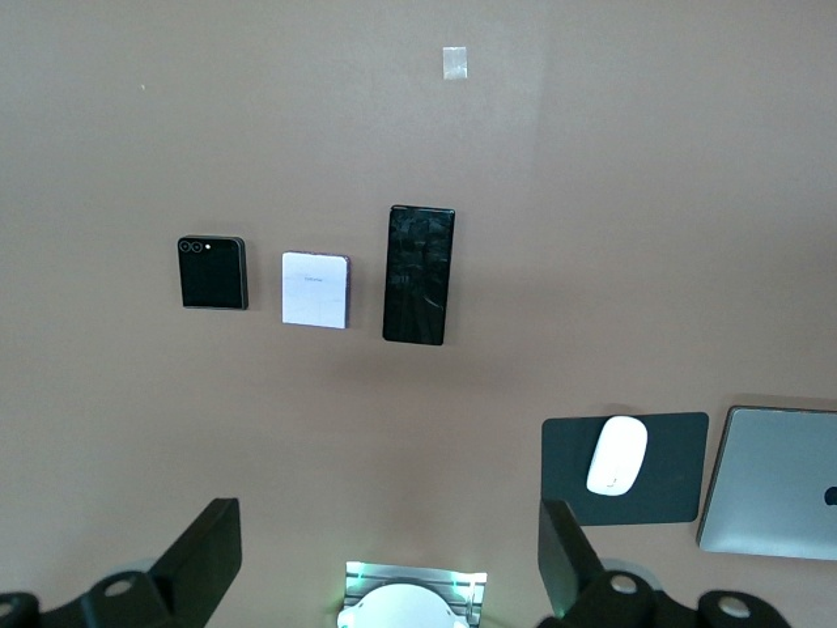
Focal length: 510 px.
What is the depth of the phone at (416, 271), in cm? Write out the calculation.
Physical size ≈ 15.4 cm
Opposite edges: (411, 341), (422, 208)
Size in the image = √((422 − 411)² + (341 − 208)²) = 133 px
Depth = focal length × physical size / size in the image = 510 × 15.4 / 133 = 59.1 cm
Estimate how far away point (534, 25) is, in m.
0.501
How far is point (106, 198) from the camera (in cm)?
56.6
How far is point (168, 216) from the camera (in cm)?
57.1
